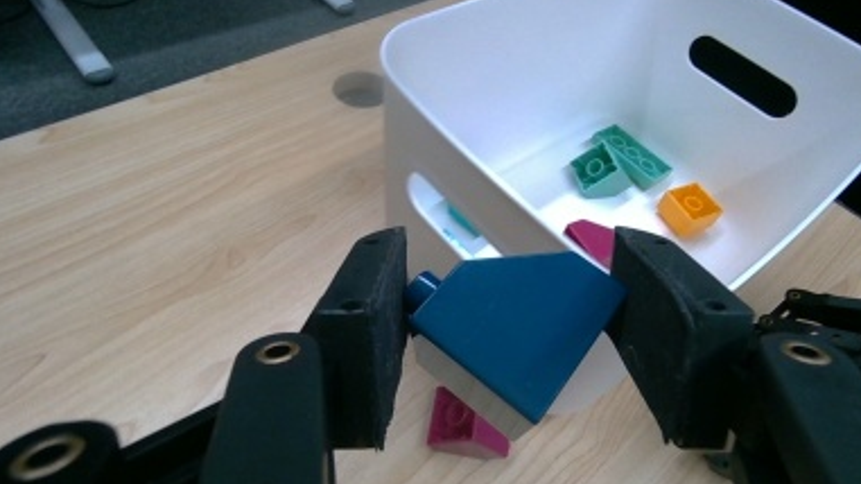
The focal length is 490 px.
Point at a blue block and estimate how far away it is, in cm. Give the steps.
Pixel: (516, 313)
Edge pixels: (455, 269), (581, 356)
Span in pixels = √((581 - 455)² + (356 - 269)²) = 153 px
Actual span ≈ 2.8 cm
Depth = focal length · actual span / span in pixels = 490 · 2.8 / 153 = 9.0 cm
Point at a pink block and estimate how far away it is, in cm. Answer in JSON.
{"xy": [462, 435], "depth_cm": 24.7}
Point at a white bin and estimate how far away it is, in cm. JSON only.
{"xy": [550, 62], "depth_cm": 33.1}
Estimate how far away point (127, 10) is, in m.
1.495
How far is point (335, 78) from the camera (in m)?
0.427
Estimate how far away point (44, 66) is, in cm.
128.9
